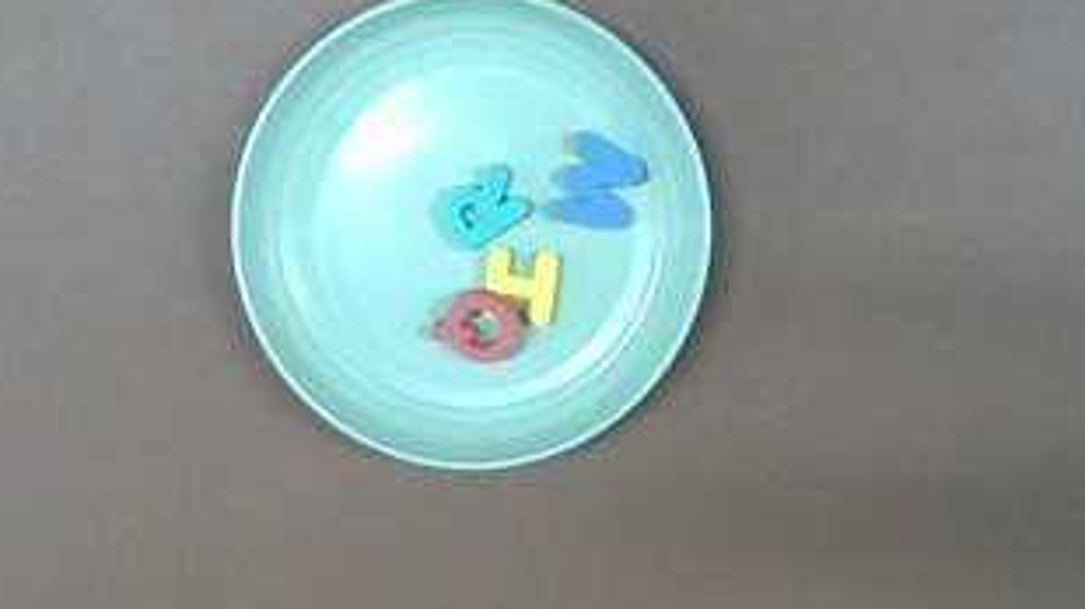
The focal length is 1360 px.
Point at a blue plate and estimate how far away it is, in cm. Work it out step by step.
Position in the image: (470, 187)
Edges: (303, 398), (640, 61)
Apparent size = √((640 - 303)² + (398 - 61)²) = 477 px
Real size ≈ 19.8 cm
Distance from the camera = focal length × real size / apparent size = 1360 × 19.8 / 477 = 56.5 cm
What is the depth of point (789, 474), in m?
0.60
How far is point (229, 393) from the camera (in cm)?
60.6
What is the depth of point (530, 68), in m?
0.57
